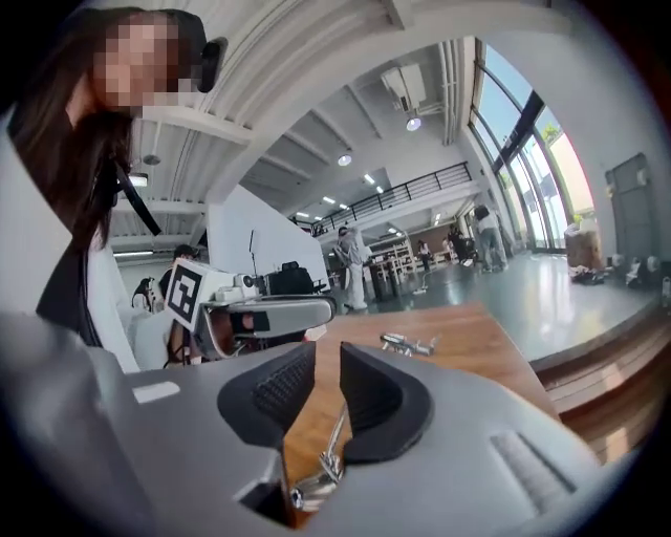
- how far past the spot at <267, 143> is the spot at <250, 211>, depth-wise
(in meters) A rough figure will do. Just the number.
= 2.1
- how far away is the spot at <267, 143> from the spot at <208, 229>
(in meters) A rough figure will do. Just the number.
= 1.7
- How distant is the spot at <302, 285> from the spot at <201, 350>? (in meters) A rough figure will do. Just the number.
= 3.5
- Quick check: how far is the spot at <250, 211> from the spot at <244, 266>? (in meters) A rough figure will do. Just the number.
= 1.6
